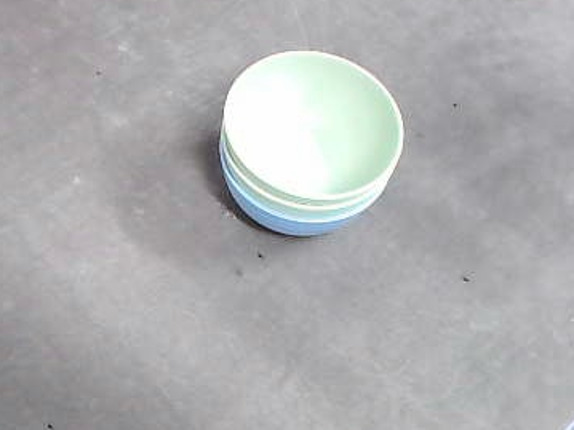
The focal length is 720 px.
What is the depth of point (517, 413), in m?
0.549
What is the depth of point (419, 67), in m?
0.712
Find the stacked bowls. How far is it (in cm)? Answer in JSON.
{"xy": [312, 143], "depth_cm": 63.8}
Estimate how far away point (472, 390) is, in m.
0.556
